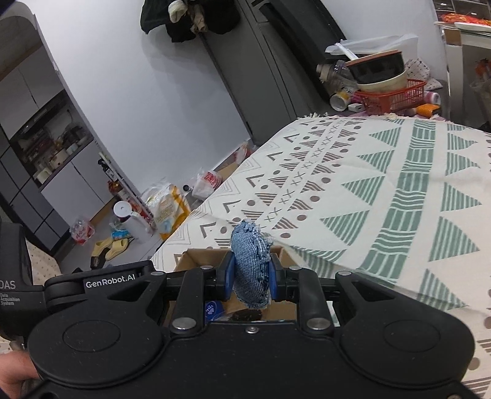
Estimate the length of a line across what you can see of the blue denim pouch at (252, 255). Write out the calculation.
Real size: about 5.4 cm
Opposite edges: (251, 220), (255, 309)
Size in pixels = sqrt((255 - 251)^2 + (309 - 220)^2) = 89 px
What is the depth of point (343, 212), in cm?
33.8
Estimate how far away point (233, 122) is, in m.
1.59
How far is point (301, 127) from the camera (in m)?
0.59
